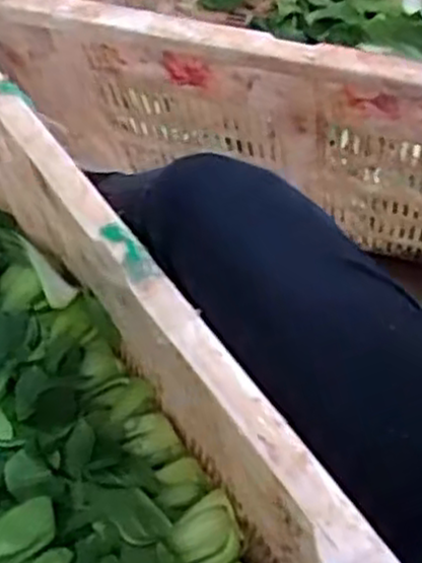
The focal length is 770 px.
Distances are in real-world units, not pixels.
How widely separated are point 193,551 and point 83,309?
0.813ft

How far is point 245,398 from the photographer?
0.451 meters

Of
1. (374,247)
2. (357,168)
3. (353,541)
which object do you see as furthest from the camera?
(374,247)

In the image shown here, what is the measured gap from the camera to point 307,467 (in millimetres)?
430

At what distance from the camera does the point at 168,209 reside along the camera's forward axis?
0.501 meters

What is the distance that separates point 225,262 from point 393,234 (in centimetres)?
36.6

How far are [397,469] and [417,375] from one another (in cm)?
5.9

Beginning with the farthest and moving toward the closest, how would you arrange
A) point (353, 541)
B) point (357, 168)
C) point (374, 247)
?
point (374, 247) → point (357, 168) → point (353, 541)

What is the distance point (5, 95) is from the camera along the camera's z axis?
583mm

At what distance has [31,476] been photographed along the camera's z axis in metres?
0.718

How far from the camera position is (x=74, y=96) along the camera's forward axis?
0.772 m

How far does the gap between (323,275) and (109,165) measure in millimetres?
428

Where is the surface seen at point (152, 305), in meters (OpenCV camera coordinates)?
(-0.035, 0.014, 0.486)

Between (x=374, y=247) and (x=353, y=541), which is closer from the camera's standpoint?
(x=353, y=541)

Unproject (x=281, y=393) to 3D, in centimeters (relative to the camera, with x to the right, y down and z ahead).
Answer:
(4.3, 6.6, 46.4)

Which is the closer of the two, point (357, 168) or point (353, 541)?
point (353, 541)

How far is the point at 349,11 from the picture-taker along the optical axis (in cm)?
94.9

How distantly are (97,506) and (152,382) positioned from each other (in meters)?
0.124

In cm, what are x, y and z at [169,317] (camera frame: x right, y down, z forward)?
(-2.4, 2.1, 47.9)

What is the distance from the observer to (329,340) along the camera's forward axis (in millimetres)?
478

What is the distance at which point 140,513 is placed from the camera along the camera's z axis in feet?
2.309

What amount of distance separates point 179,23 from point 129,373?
38.3cm
